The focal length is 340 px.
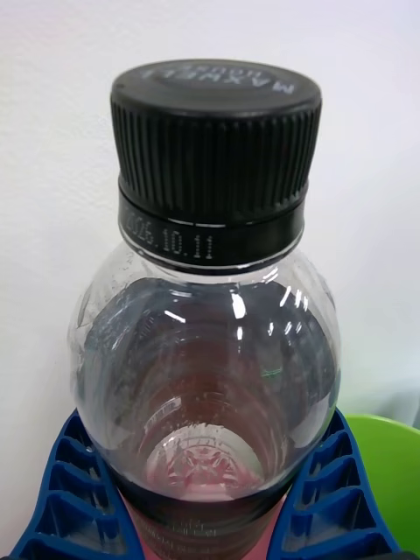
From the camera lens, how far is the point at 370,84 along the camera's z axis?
0.834 ft

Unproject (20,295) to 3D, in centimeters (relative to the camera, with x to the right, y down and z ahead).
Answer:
(-11.1, 0.8, 20.2)

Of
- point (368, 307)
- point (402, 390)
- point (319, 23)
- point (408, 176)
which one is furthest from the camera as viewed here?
point (402, 390)

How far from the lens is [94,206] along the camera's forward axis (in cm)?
20.4

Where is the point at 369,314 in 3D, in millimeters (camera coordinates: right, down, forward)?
(155, 32, 330)

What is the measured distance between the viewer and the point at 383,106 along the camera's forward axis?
26.4cm

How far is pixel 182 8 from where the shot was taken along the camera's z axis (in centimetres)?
19.2

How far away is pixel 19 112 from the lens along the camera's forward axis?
0.587 ft

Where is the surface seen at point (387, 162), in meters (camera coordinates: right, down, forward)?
(0.146, -0.098, 0.279)

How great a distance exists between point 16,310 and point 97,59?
0.488 feet

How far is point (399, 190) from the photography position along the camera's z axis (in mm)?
293

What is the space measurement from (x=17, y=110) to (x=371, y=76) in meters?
0.241

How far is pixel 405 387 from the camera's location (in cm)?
40.5

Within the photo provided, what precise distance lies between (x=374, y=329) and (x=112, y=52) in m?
0.317

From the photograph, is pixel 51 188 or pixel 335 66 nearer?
pixel 51 188

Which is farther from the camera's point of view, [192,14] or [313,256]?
[313,256]

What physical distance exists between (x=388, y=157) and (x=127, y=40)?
0.214 meters

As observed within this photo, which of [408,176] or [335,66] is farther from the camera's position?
[408,176]

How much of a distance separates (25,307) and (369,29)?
0.978 ft

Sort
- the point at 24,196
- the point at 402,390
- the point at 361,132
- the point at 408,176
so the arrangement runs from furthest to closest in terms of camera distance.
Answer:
the point at 402,390, the point at 408,176, the point at 361,132, the point at 24,196

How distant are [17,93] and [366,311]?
1.038 ft

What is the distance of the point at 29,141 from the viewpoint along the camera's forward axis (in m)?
0.183

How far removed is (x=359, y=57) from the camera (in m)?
0.244
